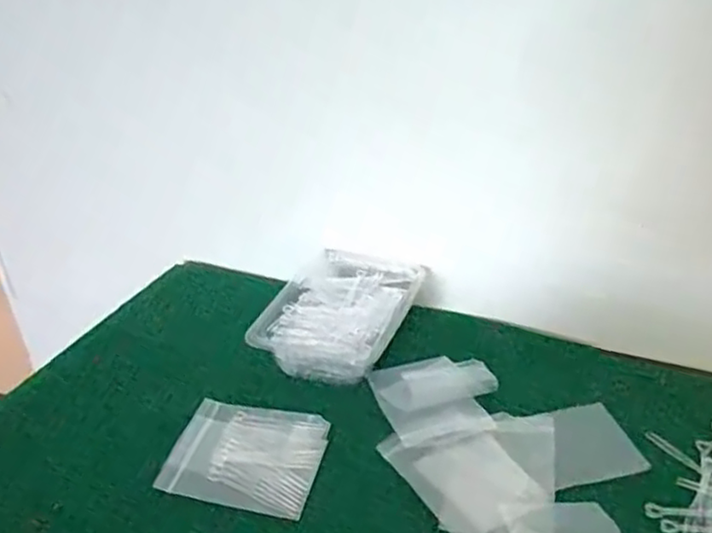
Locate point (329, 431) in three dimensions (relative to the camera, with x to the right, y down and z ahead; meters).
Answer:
(-0.023, 0.141, 0.583)

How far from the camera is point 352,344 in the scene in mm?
621

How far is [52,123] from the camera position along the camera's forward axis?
1.01 meters

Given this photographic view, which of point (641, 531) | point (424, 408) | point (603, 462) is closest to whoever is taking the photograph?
point (641, 531)

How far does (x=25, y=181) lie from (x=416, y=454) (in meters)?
0.79

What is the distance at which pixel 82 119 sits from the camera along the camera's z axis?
3.402 ft

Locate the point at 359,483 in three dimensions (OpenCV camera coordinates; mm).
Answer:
(3, 169, 532)

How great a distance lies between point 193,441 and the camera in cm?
57.1

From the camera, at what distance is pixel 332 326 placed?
2.128 ft

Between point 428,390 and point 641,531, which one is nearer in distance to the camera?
point 641,531

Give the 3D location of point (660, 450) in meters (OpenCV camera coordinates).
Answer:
(0.243, 0.147, 0.544)

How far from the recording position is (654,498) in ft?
1.66

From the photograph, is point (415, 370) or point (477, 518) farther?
point (415, 370)

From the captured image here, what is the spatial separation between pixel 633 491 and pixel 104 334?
541mm

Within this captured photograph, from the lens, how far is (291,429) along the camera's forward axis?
1.920 feet

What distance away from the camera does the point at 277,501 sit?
1.711 feet

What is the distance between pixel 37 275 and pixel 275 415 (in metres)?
0.67

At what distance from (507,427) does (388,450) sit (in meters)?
0.10

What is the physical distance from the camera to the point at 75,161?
1064 mm

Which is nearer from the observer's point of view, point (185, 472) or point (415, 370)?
point (185, 472)

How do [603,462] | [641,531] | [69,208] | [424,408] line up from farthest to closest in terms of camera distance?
[69,208] → [424,408] → [603,462] → [641,531]

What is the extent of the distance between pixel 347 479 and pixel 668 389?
0.30 meters

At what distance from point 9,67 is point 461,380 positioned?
0.76 metres
